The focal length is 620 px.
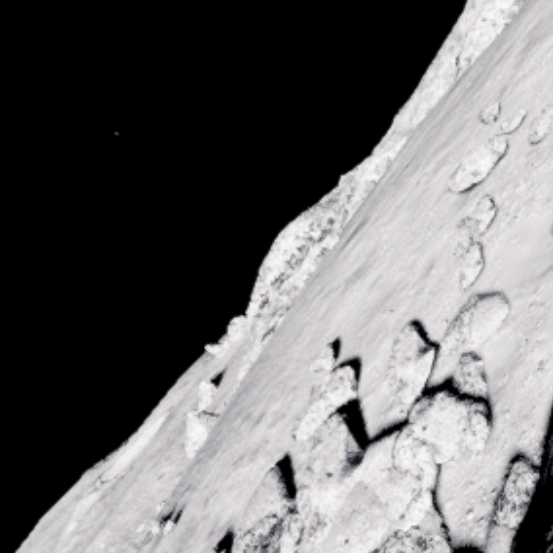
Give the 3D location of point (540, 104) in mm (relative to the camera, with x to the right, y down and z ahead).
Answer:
(4403, -2831, 9493)

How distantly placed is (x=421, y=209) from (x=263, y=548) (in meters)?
6.09

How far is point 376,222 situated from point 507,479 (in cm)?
882

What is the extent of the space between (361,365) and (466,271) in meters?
2.59

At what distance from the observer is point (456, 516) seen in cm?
640

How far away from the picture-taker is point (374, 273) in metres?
12.1

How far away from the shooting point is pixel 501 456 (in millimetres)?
6247

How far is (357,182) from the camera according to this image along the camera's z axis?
20.8 m

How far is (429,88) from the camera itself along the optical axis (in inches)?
734

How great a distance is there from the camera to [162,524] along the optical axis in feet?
52.7

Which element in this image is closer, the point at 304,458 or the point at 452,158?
the point at 304,458

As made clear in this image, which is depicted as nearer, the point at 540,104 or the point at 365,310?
the point at 540,104

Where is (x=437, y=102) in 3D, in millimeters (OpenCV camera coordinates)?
(4828, -5213, 17673)

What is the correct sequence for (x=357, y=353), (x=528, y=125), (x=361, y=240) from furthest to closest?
(x=361, y=240), (x=357, y=353), (x=528, y=125)

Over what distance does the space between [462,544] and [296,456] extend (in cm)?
453

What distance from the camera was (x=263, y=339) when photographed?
20.5m

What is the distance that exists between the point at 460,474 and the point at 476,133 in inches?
270

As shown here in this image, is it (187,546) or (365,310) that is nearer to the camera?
(365,310)

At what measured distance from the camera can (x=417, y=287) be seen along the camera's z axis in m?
9.74

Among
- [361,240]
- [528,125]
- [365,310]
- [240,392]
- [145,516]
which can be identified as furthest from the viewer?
[145,516]

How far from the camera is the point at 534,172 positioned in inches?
334

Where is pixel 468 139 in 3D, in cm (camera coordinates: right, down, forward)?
(376, -266, 1152)

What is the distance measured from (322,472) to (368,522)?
123cm
